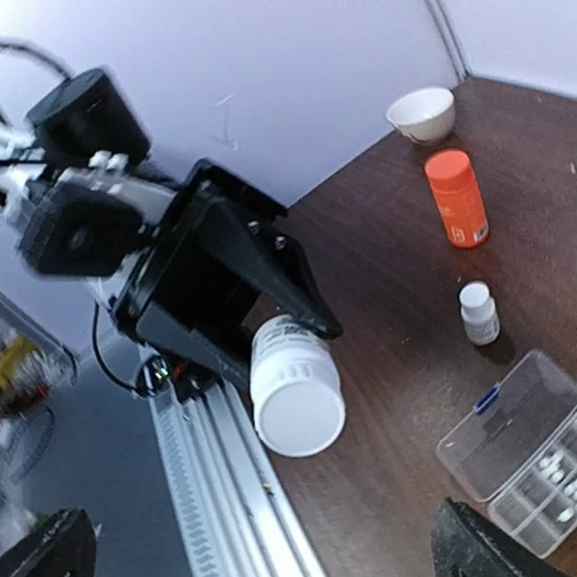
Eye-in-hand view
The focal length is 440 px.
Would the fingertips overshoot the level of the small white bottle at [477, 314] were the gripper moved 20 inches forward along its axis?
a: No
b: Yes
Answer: b: Yes
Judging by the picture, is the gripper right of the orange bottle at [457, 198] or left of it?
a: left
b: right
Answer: a: left
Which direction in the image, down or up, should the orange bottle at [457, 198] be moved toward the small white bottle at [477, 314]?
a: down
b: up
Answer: a: down
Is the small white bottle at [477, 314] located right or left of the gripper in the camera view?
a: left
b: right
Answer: b: right
